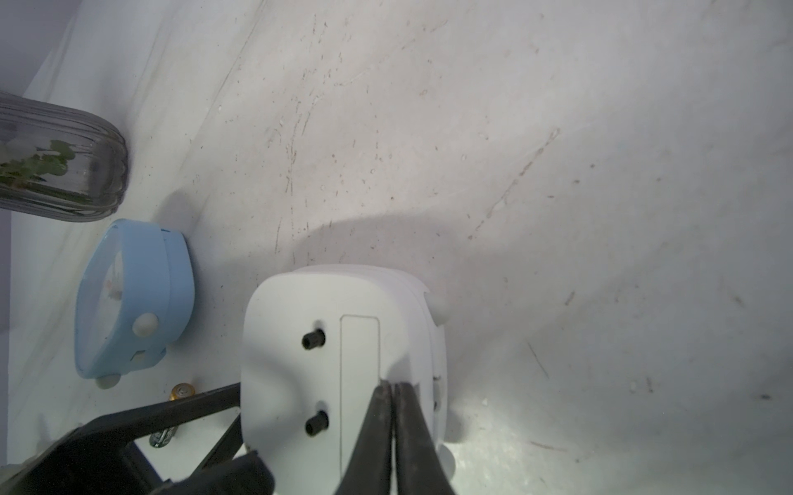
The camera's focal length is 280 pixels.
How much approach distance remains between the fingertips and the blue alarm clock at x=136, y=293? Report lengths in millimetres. ~77mm
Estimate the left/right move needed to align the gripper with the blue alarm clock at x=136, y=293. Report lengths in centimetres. left 16.1cm
